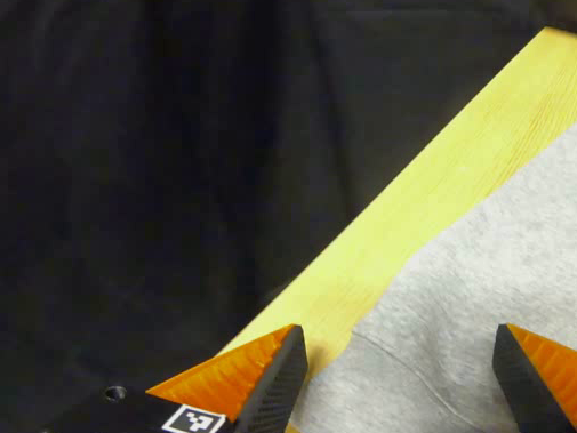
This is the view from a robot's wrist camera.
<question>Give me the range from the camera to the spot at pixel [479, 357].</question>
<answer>13.5 cm</answer>
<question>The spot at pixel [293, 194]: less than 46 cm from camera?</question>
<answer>no</answer>
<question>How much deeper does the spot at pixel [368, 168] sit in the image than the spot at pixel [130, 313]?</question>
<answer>15.2 cm</answer>
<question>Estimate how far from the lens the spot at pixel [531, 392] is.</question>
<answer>8.1 cm</answer>
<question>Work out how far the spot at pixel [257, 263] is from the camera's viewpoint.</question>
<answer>73.3 cm</answer>
